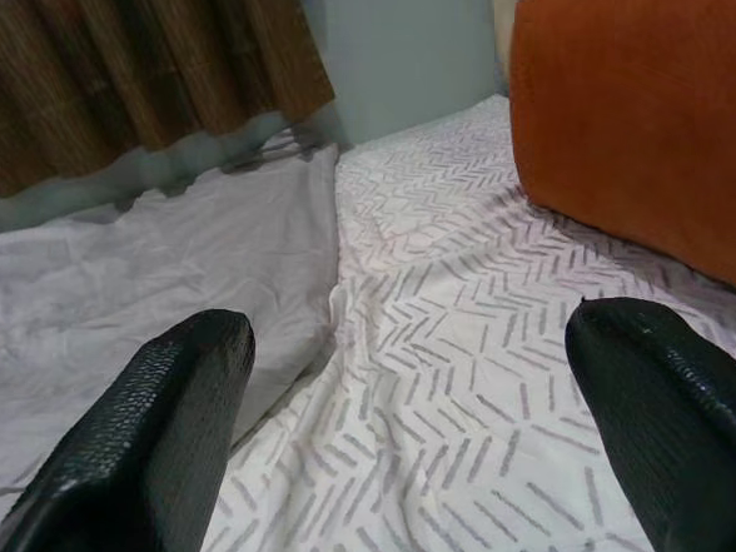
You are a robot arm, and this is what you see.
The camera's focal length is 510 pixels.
Prompt: From the camera's viewpoint, is the point at x=531, y=190 closer in than the point at x=421, y=312? Answer yes or no.
Response: no

Prompt: Range to the point at x=656, y=393?
Response: approx. 0.071 meters

Prompt: Determine whether the point at x=155, y=13 is positioned farther from the camera than the point at x=570, y=477. Answer yes or no.
Response: yes

Prompt: Taking depth into account, what's the distance between the point at x=421, y=312 and the point at x=155, y=13?
Response: approx. 0.746 meters

Prompt: Roughly how far is the point at x=197, y=523 from the point at x=656, y=393 in the actual scene?
Response: approx. 0.070 meters

Prompt: The point at x=675, y=183 vs the point at x=197, y=523: is the first one nearer the camera? Answer yes or no.
Response: no

Prompt: What's the 3D distance the point at x=570, y=477 to the point at x=531, y=190?
Response: approx. 0.337 meters

